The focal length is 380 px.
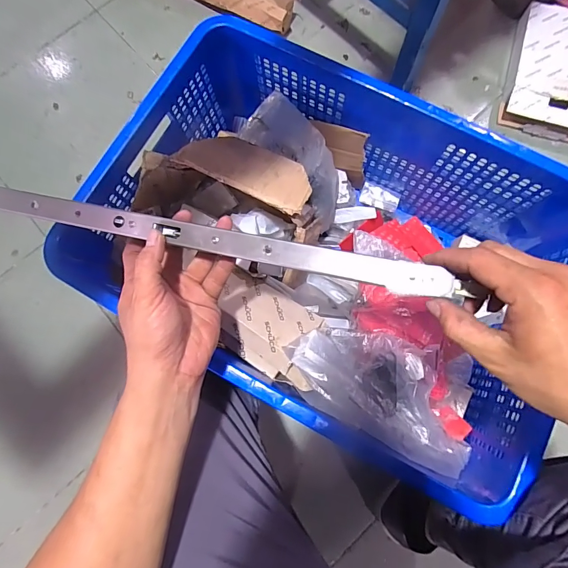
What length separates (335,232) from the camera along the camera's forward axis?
74.2 cm

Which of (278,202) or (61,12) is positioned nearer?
(278,202)

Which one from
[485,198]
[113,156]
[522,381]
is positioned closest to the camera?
[522,381]

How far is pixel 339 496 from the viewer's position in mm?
712

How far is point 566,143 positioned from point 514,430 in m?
0.68

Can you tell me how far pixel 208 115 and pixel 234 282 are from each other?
1.013ft

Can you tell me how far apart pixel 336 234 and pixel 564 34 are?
2.219ft

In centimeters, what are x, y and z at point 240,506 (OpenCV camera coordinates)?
(-4.3, 22.2, 41.0)

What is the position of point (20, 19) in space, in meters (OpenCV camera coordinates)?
(-0.624, -0.631, 0.875)

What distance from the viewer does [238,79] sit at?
0.61m

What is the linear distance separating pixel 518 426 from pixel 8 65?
118.8 cm

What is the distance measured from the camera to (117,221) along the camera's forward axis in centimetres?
35.5

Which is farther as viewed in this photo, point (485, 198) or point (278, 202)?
point (485, 198)

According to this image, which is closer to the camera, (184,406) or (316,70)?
(184,406)

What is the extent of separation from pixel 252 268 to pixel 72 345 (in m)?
0.47

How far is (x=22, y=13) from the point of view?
87.6cm

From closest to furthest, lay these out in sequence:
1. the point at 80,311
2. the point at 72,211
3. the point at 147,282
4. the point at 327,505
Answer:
the point at 147,282 < the point at 72,211 < the point at 327,505 < the point at 80,311

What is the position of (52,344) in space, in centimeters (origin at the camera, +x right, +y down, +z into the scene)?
(-44.4, 11.2, 76.8)

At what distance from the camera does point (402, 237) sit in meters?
0.74

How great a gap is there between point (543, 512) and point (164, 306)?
38.1 centimetres

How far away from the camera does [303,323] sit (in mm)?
485

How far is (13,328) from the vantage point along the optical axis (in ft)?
2.53

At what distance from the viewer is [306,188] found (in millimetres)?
502
